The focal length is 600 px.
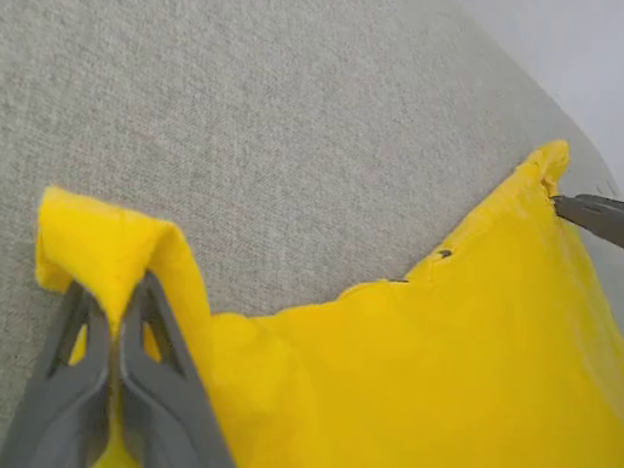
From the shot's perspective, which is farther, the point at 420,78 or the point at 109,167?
the point at 420,78

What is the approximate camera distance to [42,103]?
13.2cm

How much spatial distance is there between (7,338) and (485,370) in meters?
0.190

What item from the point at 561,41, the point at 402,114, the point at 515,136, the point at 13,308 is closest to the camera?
the point at 13,308

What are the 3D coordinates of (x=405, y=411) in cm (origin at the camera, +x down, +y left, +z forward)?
(5.5, -2.7, 20.5)

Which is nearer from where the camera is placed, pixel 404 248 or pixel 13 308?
pixel 13 308

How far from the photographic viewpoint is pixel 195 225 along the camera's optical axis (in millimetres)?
161

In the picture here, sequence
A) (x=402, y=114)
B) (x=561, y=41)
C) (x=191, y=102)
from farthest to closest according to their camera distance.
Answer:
(x=561, y=41) > (x=402, y=114) > (x=191, y=102)

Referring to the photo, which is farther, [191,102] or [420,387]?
[420,387]

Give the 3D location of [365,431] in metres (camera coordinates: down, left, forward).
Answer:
(0.056, -0.014, 0.186)

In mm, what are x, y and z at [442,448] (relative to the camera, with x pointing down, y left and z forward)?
(68, -39, 214)

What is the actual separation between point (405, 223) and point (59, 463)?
206 millimetres

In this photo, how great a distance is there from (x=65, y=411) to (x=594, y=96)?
863 mm

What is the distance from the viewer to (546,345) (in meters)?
0.307

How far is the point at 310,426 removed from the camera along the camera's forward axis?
0.160 meters

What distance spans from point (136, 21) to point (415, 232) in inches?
5.65

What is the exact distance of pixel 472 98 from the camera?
35.5cm

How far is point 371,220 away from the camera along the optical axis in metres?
0.235

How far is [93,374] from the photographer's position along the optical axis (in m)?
0.073

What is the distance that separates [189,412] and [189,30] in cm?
14.1

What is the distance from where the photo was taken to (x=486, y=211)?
314 mm

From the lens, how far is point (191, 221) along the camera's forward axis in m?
0.160
